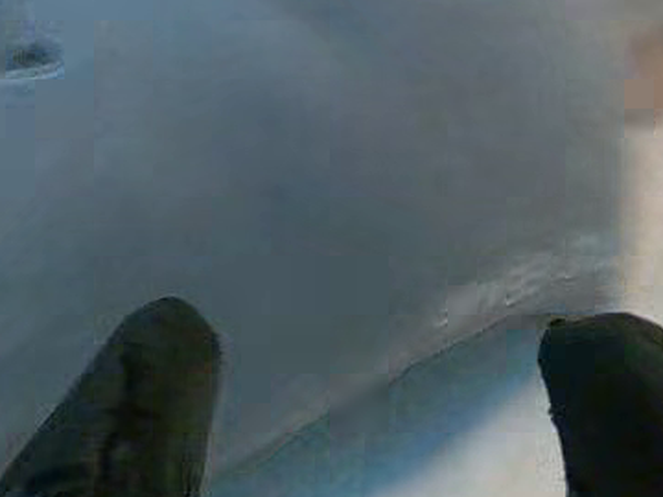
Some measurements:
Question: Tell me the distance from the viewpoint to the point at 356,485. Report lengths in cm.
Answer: ~32.6 centimetres

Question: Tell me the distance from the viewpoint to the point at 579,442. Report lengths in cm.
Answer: ~8.5 centimetres

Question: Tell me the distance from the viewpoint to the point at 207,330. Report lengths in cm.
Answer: ~9.8 centimetres

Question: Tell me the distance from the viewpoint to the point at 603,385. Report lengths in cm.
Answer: ~8.3 centimetres

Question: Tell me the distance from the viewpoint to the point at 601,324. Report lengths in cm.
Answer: ~9.2 centimetres

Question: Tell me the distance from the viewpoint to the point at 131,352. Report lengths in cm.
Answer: ~8.1 centimetres

